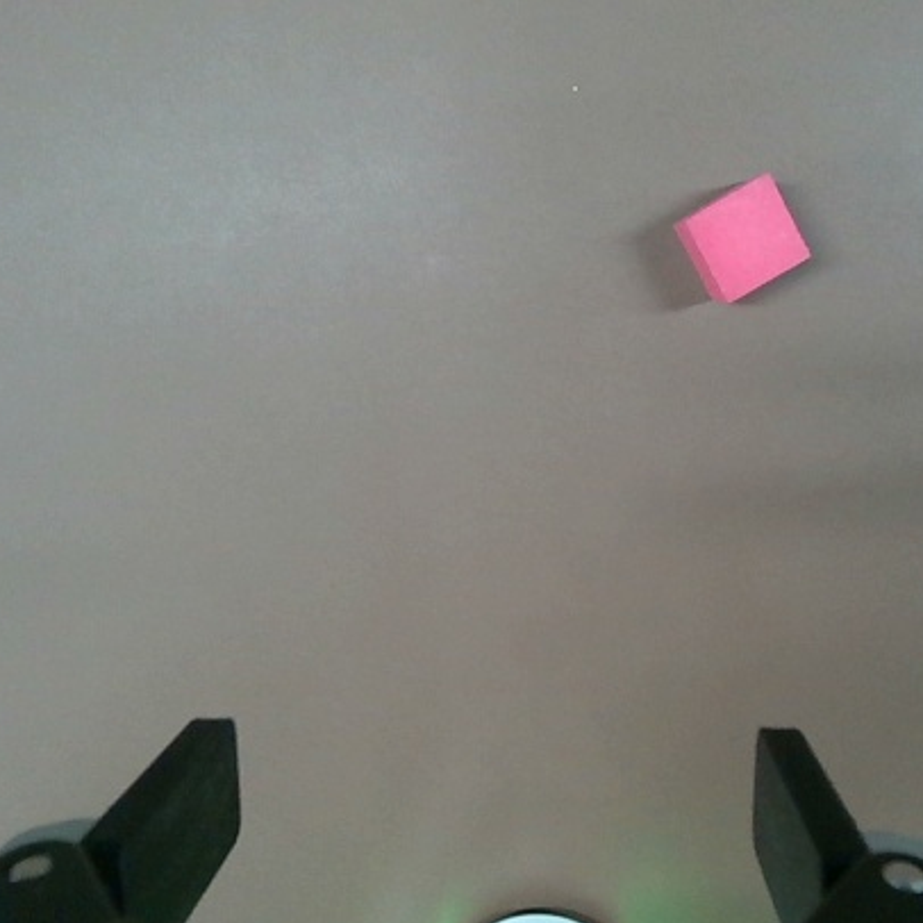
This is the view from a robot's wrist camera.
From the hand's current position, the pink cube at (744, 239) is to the right.
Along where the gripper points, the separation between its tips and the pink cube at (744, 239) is 40.1 centimeters.
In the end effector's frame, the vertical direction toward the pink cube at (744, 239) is up.
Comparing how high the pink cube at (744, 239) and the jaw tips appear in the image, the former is higher.
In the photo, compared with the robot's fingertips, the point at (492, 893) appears lower.
